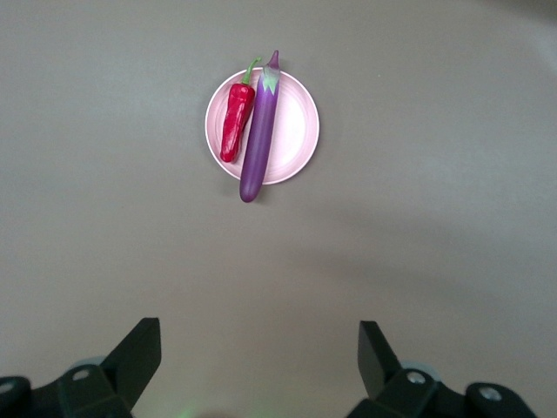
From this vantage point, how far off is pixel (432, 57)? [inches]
Looks like 23.3 in.
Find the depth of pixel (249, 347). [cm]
68.3 cm.
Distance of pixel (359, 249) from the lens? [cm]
65.0 cm.
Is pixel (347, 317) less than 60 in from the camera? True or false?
true
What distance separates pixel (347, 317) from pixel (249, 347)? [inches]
Estimated: 8.2 in.
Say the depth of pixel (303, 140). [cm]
The depth is 60.7 cm.
